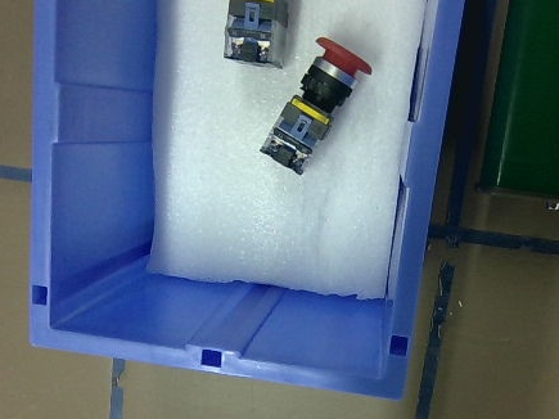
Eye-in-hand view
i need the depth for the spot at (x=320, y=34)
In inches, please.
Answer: ~15.0 inches.
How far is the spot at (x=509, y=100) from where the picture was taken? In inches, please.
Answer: ~13.1 inches.
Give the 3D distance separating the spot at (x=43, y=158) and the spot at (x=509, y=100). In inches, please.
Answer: ~10.0 inches.
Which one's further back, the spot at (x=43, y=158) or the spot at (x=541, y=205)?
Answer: The spot at (x=541, y=205).
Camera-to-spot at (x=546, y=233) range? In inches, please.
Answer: ~15.8 inches.
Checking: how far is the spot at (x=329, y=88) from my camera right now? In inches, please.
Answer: ~14.3 inches.
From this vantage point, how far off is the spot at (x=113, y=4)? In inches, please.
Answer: ~14.4 inches.
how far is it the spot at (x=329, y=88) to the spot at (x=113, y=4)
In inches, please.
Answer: ~5.3 inches.
